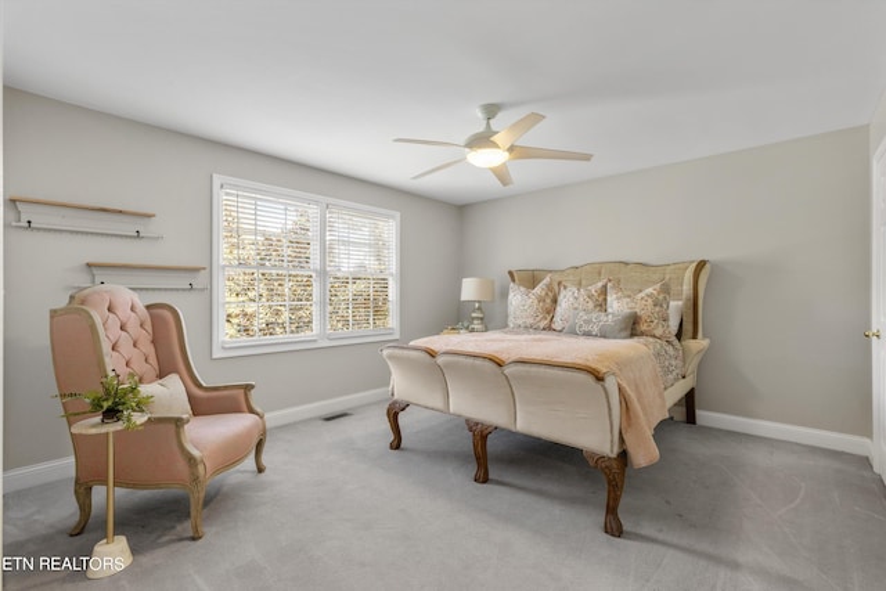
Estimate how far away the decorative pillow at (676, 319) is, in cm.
392.0
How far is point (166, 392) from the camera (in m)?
2.600
